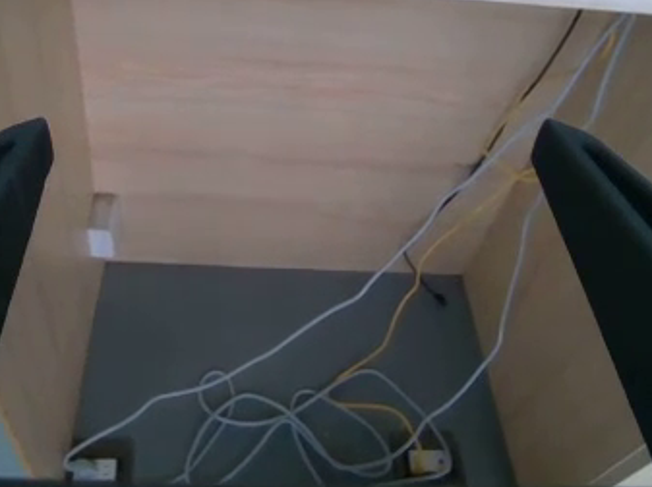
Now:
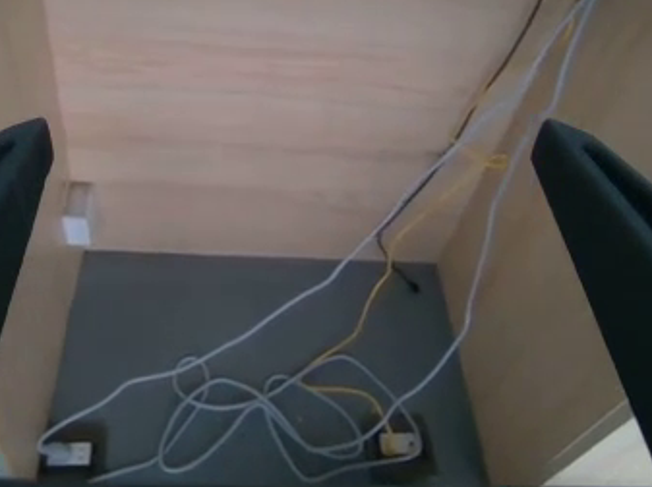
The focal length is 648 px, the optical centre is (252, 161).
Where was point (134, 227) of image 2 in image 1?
[158, 238]
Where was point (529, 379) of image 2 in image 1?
[565, 398]
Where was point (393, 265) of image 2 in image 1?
[421, 277]
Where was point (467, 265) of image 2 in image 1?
[496, 279]
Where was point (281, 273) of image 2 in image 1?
[306, 285]
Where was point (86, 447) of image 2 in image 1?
[111, 463]
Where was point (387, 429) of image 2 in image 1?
[417, 447]
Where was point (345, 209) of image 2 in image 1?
[372, 222]
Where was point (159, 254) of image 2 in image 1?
[182, 265]
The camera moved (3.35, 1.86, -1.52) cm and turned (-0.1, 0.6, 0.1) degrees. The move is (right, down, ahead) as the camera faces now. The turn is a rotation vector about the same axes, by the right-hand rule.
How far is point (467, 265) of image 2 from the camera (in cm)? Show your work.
In image 1: (496, 279)
Lens distortion: small
Corrected for the turn = (496, 279) rotated by (0.1, -0.6, -0.1) degrees = (488, 277)
Disparity in x = 488 - 467 = 21 px
Pixels from centre = 488 - 252 = 236 px
Depth = (focal length * move right - pixels from centre * move ahead) / disparity = (648 * 3.35 - 236 * (-1.52)) / 21 = (2170.8 - (-358.72)) / 21 = 2529.52 / 21 = 120.5 cm
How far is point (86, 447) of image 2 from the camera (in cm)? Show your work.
In image 1: (111, 463)
Lens distortion: small
Corrected for the turn = (111, 463) rotated by (0.1, -0.6, -0.1) degrees = (105, 463)
Disparity in x = 105 - 86 = 19 px
Pixels from centre = 105 - 252 = -147 px
Depth = (focal length * move right - pixels from centre * move ahead) / disparity = (648 * 3.35 - (-147) * (-1.52)) / 19 = (2170.8 - 223.44) / 19 = 1947.36 / 19 = 102.5 cm
